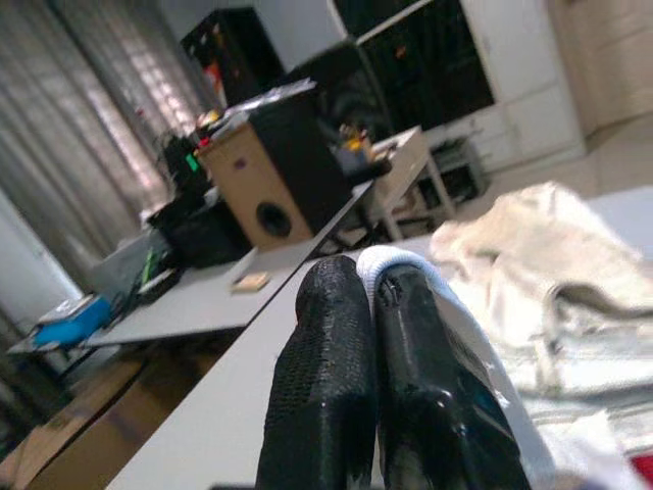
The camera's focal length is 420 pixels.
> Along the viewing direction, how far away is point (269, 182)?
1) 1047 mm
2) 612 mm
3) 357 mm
1
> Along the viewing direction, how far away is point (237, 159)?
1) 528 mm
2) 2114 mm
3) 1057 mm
3
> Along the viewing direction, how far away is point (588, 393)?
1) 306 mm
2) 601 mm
1
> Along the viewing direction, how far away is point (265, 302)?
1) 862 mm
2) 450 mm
1
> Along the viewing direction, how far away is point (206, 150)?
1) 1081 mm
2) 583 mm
1
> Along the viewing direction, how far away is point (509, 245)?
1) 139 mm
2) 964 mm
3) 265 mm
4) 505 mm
4
